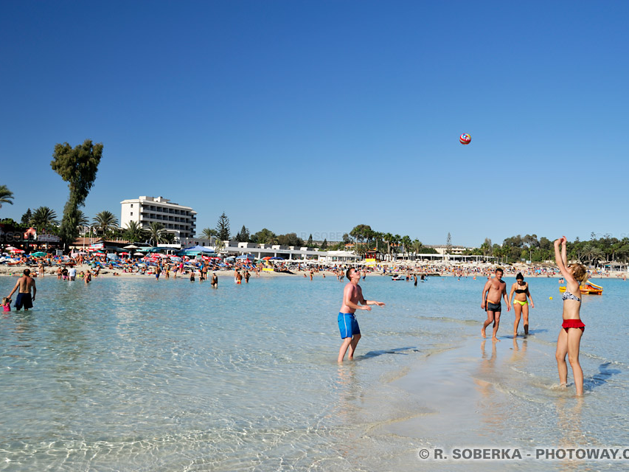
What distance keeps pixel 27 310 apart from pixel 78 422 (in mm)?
12317

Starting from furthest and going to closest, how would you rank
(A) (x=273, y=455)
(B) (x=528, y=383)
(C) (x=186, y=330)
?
(C) (x=186, y=330) → (B) (x=528, y=383) → (A) (x=273, y=455)

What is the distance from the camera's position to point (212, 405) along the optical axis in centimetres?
587

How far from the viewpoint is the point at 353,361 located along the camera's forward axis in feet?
27.9

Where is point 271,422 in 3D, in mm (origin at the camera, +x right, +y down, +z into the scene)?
(-486, 2135, 5220)

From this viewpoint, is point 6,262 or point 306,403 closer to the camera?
point 306,403

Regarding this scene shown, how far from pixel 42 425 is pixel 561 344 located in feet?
21.1

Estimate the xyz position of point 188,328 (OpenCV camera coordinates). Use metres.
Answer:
(-3.49, 2.57, 12.74)

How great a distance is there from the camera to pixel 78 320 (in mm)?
13601

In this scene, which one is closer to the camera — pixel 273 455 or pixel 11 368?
pixel 273 455

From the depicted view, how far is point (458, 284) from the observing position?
59225mm

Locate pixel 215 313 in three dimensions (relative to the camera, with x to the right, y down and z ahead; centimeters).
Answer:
(-365, 286, 1702)

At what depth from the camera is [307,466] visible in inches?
160

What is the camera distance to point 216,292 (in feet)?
96.3

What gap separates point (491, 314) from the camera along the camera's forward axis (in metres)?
10.8

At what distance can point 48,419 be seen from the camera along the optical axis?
525 cm

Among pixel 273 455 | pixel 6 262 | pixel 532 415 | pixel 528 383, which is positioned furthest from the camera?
pixel 6 262

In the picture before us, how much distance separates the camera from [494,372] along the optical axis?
7.73 meters

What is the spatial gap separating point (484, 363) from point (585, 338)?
557cm

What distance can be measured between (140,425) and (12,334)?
298 inches

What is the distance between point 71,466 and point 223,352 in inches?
212

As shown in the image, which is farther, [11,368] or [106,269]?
[106,269]

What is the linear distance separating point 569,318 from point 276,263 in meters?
72.7
